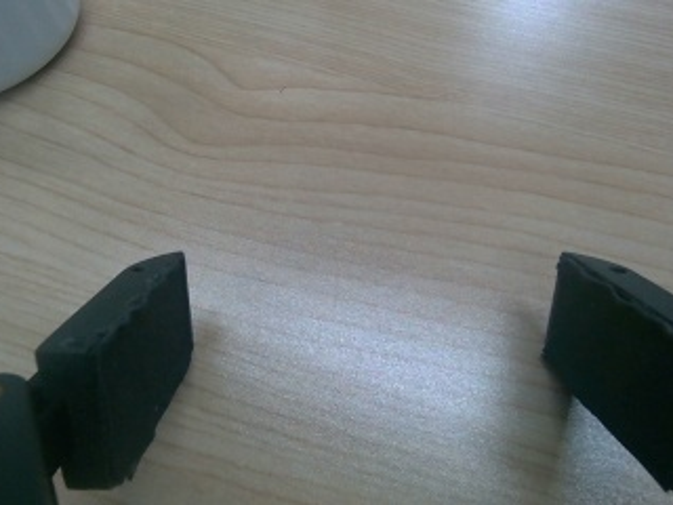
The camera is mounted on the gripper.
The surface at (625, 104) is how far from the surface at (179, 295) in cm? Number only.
14.2
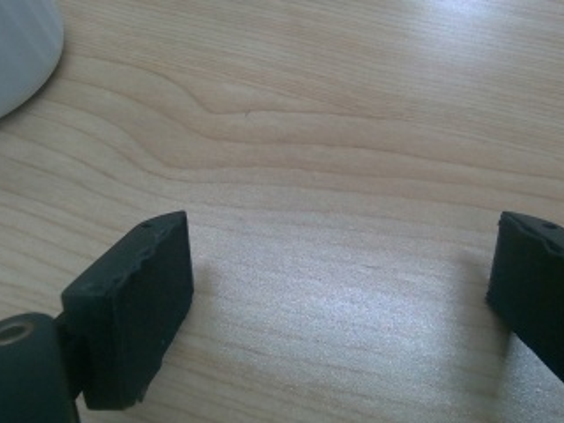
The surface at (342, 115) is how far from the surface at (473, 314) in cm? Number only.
7.6
